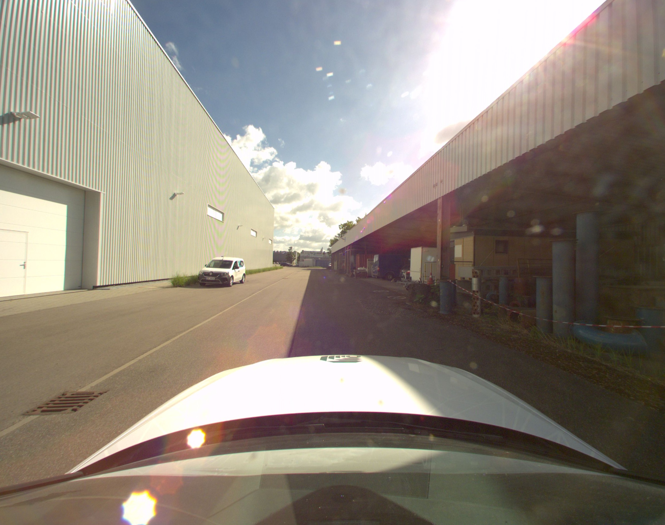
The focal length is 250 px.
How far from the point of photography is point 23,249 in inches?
352

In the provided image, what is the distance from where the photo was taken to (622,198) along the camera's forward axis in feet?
38.6

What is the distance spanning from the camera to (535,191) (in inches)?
463

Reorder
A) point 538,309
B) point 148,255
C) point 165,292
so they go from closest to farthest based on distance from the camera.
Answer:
point 538,309 → point 165,292 → point 148,255

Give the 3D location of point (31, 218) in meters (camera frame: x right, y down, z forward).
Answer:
(-11.29, -1.55, 9.20)

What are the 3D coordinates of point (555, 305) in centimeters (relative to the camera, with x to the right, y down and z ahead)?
(436, 88, 498)

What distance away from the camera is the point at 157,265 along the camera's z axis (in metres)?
15.6

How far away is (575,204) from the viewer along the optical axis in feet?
43.6

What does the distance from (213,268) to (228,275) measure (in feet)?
3.72

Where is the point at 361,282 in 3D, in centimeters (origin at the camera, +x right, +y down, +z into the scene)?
(193, 166, 1997)

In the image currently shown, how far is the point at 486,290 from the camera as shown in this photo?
775cm

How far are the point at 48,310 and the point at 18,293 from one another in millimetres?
3495

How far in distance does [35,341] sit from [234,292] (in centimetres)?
826

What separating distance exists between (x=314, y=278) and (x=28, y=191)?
18.3 meters

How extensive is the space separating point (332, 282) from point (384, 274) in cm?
492

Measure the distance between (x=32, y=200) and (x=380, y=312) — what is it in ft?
43.5

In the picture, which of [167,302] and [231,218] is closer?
[167,302]

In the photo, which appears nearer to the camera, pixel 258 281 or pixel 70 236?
pixel 70 236

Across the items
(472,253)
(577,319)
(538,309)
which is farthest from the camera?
(472,253)

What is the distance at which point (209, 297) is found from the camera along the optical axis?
10728 millimetres

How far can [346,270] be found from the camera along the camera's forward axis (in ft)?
115

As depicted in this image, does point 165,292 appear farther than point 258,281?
No

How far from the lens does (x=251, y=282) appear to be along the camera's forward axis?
19.1 metres
